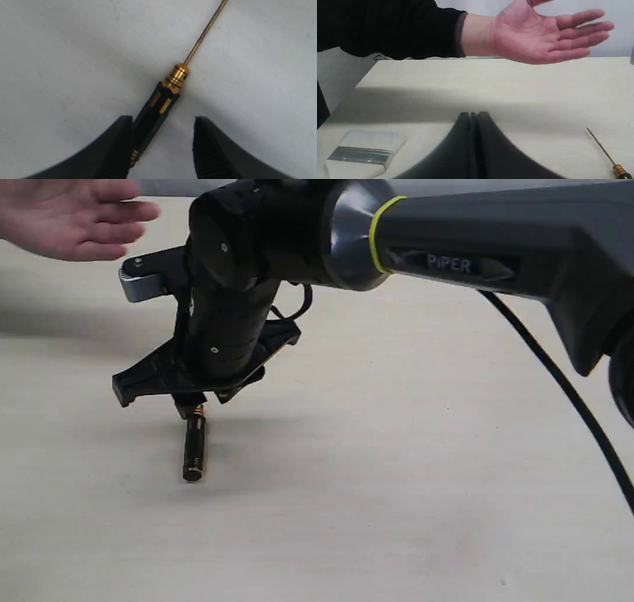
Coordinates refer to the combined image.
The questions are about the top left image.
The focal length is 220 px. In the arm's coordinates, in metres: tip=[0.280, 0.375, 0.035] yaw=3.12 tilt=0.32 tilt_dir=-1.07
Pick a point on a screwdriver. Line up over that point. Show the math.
Screwdriver: pixel (158, 109)
Going straight down, the gripper lands at: (173, 111)
Gap right in the image ≈ -0.009 m
Gap up in the image ≈ 0.004 m
Image right, in the arm's axes = (cos(yaw), sin(yaw)) = (cos(3.12), sin(3.12)) = (-1.000, 0.022)
Image up, in the arm's axes = (-sin(yaw), cos(yaw)) = (-0.022, -1.000)
Move = gap right × image right + gap up × image up = -0.009 × (-1.000, 0.022) + 0.004 × (-0.022, -1.000) = (0.009, -0.004) m
Goal = tip + move = (0.280, 0.375) + (0.009, -0.004) = (0.289, 0.371) m
Length of the move = √(0.009² + (-0.004)²) = 0.010 m
Lined up before moving (within 0.02 m)? 0.010 < 0.02, so yes
